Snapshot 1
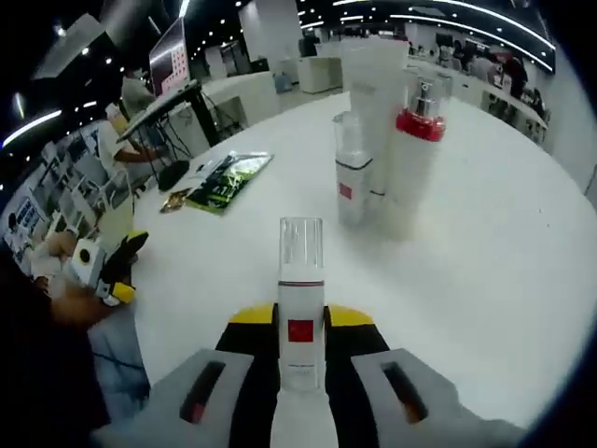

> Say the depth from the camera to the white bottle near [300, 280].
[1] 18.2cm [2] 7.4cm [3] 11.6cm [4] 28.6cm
3
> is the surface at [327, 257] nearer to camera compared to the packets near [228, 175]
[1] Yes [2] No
1
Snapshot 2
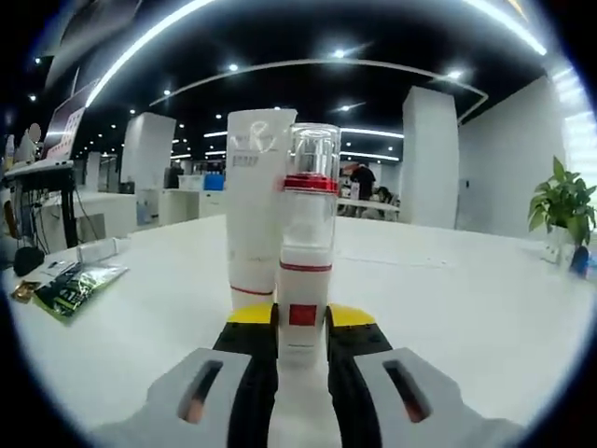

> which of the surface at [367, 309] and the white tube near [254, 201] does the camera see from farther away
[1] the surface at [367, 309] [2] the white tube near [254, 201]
1
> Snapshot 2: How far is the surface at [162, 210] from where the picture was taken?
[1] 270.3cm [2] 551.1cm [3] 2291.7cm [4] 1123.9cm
1
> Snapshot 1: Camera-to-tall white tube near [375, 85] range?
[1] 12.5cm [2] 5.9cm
1
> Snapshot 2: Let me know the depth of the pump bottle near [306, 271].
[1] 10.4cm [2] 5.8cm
1
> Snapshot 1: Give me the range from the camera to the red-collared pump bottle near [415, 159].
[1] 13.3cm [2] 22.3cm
1
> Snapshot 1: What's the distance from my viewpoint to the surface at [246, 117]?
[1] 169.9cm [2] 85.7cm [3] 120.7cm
1
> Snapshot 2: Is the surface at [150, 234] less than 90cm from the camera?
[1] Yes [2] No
1
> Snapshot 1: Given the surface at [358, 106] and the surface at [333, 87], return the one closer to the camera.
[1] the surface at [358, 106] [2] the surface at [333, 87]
1
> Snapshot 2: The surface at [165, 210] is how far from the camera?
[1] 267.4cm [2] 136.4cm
1
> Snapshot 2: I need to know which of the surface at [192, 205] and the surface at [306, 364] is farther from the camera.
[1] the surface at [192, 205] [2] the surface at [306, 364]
1
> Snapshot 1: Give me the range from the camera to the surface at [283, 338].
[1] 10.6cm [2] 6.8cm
1
